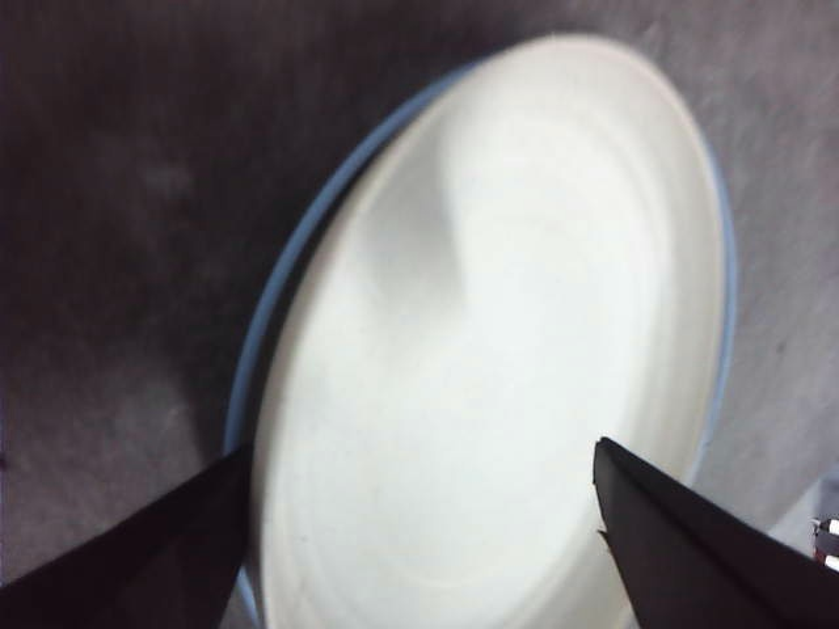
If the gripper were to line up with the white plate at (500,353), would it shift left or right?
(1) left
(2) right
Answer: 2
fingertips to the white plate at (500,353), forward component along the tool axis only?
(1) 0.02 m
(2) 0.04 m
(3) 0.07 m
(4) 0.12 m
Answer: 3
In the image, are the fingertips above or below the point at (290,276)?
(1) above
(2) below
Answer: 2
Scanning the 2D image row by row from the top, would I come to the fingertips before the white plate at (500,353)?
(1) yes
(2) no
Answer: 2
